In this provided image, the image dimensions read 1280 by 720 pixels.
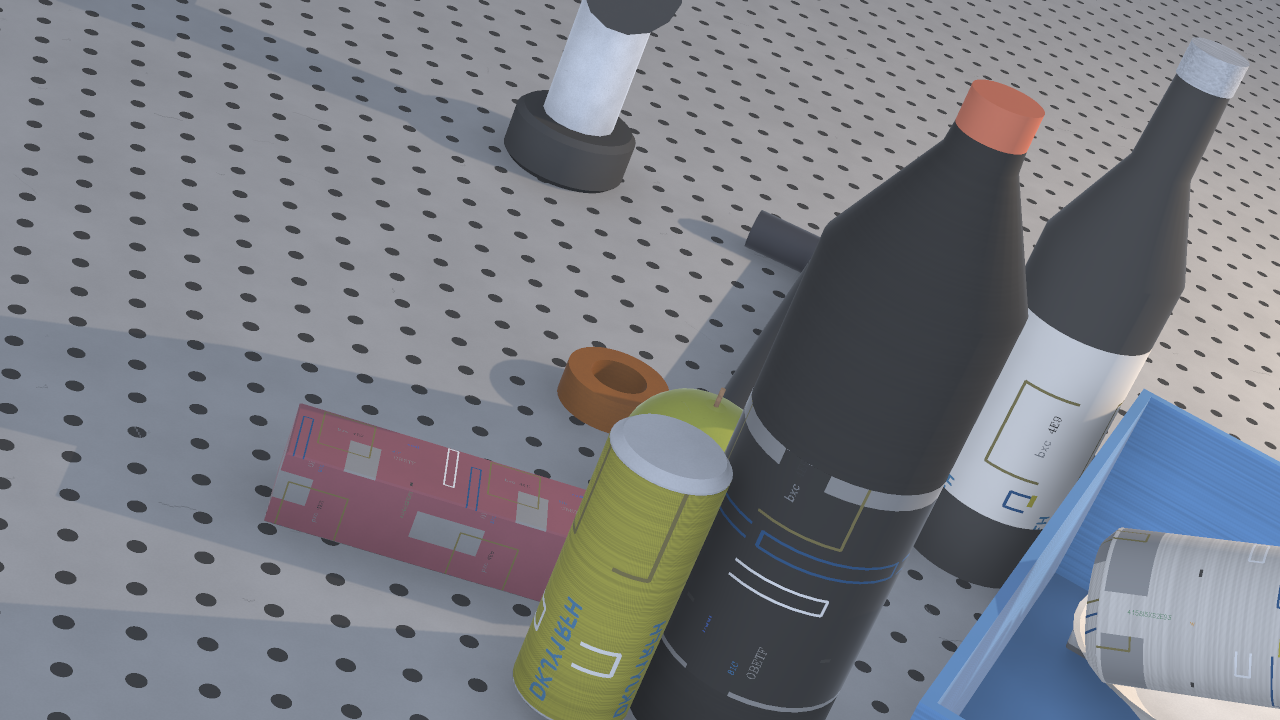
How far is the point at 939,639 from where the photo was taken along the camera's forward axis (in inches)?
42.43

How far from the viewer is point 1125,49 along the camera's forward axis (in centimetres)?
215.9

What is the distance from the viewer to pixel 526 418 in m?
1.120

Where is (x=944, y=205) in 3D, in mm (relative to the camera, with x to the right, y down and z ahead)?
(116, -59, 817)

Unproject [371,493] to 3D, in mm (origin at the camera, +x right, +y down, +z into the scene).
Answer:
(-119, 59, 954)

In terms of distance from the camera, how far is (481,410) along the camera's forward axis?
111.1 cm

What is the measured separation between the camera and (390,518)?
3.152 feet

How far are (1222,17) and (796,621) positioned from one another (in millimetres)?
1721

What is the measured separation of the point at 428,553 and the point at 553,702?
0.348ft

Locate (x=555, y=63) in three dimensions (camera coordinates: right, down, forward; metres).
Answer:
(-0.062, -0.216, 1.570)

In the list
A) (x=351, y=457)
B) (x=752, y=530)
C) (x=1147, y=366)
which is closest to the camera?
(x=752, y=530)

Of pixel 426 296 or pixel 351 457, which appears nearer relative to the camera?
pixel 351 457

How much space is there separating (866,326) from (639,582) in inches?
5.61

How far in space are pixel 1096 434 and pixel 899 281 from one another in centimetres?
32.4

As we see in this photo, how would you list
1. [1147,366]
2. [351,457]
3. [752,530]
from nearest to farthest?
[752,530]
[351,457]
[1147,366]

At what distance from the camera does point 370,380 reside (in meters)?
1.098

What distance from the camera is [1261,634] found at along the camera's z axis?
87.3 centimetres

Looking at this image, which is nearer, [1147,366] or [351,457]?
[351,457]

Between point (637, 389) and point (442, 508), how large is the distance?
232mm

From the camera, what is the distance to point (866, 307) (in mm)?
822

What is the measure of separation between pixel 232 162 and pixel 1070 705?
1.855 ft

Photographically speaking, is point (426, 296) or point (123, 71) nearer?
point (426, 296)

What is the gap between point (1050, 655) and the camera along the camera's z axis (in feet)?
3.597
